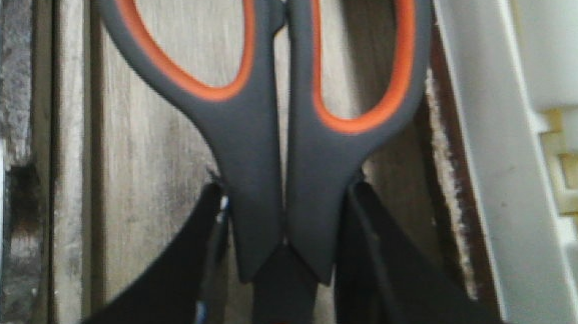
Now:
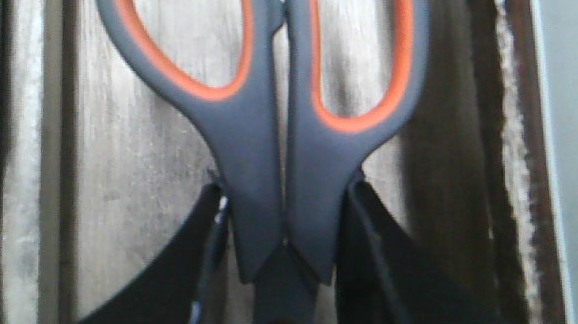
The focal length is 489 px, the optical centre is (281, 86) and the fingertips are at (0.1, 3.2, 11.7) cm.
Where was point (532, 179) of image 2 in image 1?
[456, 174]
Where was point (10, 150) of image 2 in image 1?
[59, 175]
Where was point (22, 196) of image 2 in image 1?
[69, 212]
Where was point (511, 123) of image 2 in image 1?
[437, 133]
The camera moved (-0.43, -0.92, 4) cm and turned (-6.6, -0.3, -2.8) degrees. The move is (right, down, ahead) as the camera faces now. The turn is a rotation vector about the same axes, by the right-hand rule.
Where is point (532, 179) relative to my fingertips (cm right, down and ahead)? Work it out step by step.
Match in image 1: (456, 174)
Lens distortion: small
With the camera's turn undone = (456, 174) rotated by (6.6, 0.3, 2.8) degrees = (453, 125)
Disparity in x = 453 - 532 = -79 px
Pixels from centre = 453 - 281 = 172 px
Depth = (focal length × move right - pixels from centre × move ahead) / disparity = (489 × (-0.43) - 172 × 4) / (-79) = (-210.27 - 688) / (-79) = -898.27 / (-79) = 11.4 cm
Right of the camera = (x - centre x) × depth / focal length = (532 - 281) × 11.4 / 489 = 5.9 cm
Down from the camera = (y - centre y) × depth / focal length = (179 - 86) × 11.4 / 489 = 2.2 cm
From the fingertips = (right, down, depth) - fingertips = (5.9, 2.2, 11.4) - (0.1, 3.2, 11.7) = (5.8, -1.0, -0.3) cm
Would the fingertips close on that exact spot? no
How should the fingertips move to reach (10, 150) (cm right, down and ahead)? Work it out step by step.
Match in image 1: (59, 175)
Lens distortion: small
With the camera's turn undone = (59, 175) rotated by (6.6, 0.3, 2.8) degrees = (62, 107)
Disparity in x = 62 - 10 = 52 px
Pixels from centre = 62 - 281 = -219 px
Depth = (focal length × move right - pixels from centre × move ahead) / disparity = (489 × (-0.43) - (-219) × 4) / 52 = (-210.27 - (-876)) / 52 = 665.73 / 52 = 12.8 cm
Right of the camera = (x - centre x) × depth / focal length = (10 - 281) × 12.8 / 489 = -7.1 cm
Down from the camera = (y - centre y) × depth / focal length = (150 - 86) × 12.8 / 489 = 1.7 cm
From the fingertips = (right, down, depth) - fingertips = (-7.1, 1.7, 12.8) - (0.1, 3.2, 11.7) = (-7.2, -1.5, 1.1) cm
Would the fingertips close on that exact spot? no
